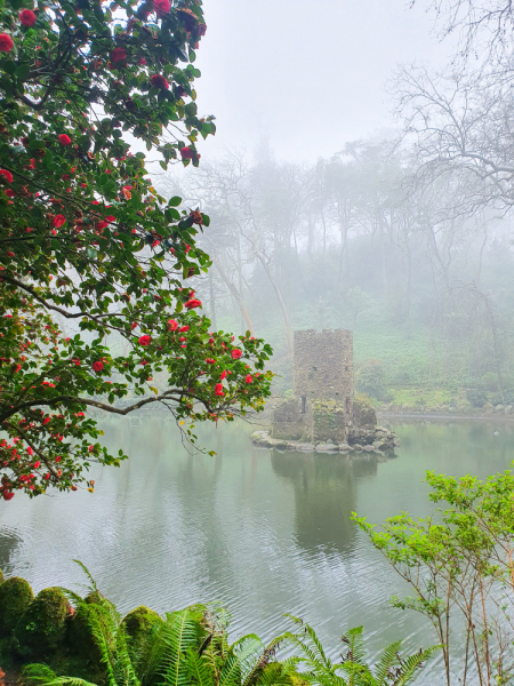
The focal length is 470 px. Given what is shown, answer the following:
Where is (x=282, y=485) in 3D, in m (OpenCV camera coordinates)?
(0.57, 3.14, 10.46)

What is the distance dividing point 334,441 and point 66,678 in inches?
531

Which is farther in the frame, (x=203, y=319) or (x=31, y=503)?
(x=31, y=503)

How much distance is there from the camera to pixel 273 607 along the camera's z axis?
5148 mm

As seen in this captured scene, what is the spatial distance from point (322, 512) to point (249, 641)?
240 inches

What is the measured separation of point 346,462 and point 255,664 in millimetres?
10779

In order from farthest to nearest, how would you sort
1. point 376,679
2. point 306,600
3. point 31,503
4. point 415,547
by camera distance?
point 31,503
point 306,600
point 415,547
point 376,679

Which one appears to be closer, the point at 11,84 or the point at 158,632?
the point at 11,84

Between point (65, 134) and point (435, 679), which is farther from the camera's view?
point (435, 679)

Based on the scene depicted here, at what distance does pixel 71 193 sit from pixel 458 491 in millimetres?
3007

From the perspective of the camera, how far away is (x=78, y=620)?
2707 millimetres

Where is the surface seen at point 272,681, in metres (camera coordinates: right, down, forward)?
(0.07, 1.62, 2.26)

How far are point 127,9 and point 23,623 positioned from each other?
3.22 metres

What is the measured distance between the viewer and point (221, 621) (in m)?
2.89

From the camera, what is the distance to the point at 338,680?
233 centimetres

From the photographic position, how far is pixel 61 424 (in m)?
2.87

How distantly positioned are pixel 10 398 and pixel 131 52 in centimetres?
192

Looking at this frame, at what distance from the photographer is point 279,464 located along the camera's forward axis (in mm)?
12695

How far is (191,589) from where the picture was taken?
5.50m

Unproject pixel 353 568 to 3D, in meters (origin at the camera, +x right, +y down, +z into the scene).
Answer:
(1.26, 2.95, 6.20)

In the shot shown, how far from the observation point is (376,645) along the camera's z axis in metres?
4.43

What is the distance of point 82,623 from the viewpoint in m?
2.68

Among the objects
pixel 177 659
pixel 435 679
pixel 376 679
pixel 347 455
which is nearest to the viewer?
pixel 177 659
